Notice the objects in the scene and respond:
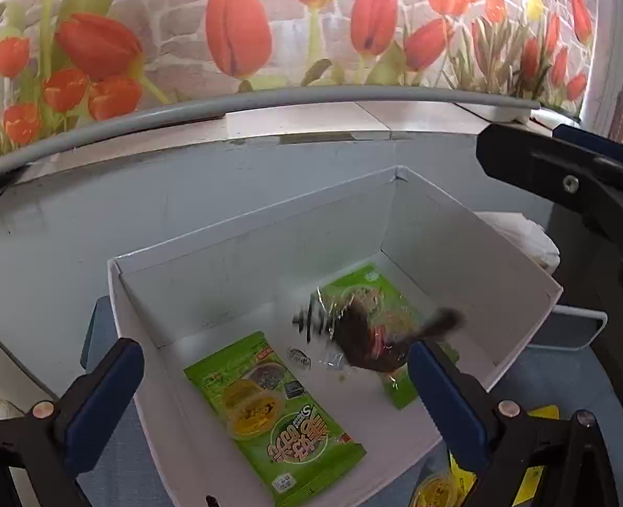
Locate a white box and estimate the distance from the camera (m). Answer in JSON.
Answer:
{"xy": [232, 251], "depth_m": 0.253}

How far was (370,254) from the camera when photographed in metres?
0.378

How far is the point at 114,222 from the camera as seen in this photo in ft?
1.120

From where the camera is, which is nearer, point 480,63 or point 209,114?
point 209,114

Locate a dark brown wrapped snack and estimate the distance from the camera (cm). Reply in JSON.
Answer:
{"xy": [363, 340], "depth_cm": 28.3}

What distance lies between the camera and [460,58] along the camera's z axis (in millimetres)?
333

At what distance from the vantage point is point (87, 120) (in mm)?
230

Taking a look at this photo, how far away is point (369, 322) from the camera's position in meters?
0.295

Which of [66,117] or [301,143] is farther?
[301,143]

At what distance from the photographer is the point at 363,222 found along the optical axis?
1.087 feet

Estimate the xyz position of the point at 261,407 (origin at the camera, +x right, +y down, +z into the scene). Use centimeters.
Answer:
(-3.7, 12.1, 22.9)

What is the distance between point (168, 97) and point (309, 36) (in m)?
0.150

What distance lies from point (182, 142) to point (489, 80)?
435 millimetres

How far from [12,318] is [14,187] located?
292 mm

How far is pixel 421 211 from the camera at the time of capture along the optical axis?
0.315 metres

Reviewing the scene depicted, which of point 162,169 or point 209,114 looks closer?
point 209,114

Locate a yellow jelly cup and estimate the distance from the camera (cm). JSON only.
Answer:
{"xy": [256, 408], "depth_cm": 22.8}

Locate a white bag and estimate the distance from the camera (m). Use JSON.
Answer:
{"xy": [524, 236], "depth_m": 0.267}

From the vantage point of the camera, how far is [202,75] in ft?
0.832

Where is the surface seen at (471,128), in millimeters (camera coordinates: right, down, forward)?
(250, -187, 423)

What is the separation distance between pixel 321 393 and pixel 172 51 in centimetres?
32.7
